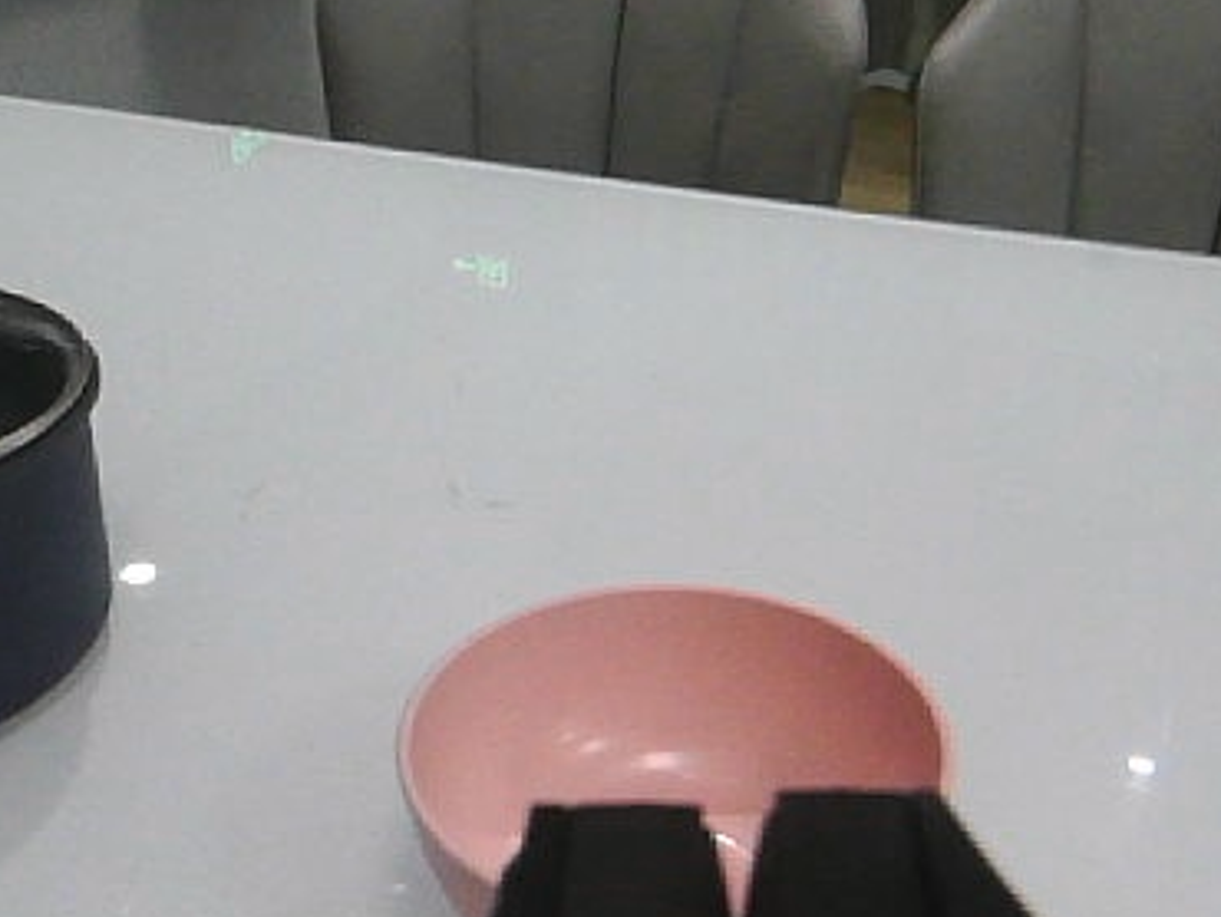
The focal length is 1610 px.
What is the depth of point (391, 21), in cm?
129.9
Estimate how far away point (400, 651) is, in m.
0.52
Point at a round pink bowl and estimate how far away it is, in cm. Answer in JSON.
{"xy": [648, 694], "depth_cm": 45.5}
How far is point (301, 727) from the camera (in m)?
0.49
